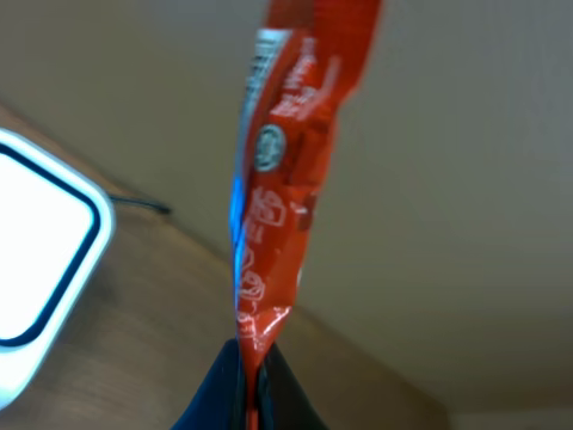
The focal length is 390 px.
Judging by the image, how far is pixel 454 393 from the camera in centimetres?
64.3

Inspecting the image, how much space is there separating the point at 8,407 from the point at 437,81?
0.319 m

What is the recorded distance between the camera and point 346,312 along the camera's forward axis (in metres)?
0.473

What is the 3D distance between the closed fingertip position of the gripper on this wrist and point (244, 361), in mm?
17

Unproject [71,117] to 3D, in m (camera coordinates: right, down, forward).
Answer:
(-0.165, -0.074, 0.281)

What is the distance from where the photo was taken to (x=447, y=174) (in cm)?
29.5

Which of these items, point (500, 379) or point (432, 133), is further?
point (500, 379)

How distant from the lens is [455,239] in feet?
1.151

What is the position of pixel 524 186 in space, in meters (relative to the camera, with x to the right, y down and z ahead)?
(0.173, -0.020, 0.298)

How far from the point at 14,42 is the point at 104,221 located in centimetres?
14.2

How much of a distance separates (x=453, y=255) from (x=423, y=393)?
0.409m

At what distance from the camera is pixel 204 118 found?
0.273 meters

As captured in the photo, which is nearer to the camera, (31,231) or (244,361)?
(244,361)

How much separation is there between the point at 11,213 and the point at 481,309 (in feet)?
1.455

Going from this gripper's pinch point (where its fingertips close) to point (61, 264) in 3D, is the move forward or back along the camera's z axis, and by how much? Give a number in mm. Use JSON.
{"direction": "forward", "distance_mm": 95}

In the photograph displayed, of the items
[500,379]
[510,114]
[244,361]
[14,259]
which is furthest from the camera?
[500,379]

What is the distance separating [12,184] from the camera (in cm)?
17.7

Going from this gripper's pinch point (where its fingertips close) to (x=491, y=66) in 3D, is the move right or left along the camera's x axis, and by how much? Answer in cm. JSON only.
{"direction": "right", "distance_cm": 12.5}

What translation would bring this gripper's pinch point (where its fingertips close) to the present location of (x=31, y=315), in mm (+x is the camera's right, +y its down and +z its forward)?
(-115, 15, 82)

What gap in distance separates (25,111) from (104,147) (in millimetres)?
63

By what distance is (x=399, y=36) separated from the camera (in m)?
0.221

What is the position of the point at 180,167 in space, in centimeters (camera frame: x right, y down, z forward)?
(-8.7, -3.9, 31.2)

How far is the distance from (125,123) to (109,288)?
127mm

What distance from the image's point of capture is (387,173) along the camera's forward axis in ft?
0.984

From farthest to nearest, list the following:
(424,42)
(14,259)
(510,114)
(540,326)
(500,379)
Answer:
(500,379), (540,326), (510,114), (424,42), (14,259)

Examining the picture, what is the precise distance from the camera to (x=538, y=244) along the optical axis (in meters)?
0.346

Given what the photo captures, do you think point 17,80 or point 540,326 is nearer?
point 17,80
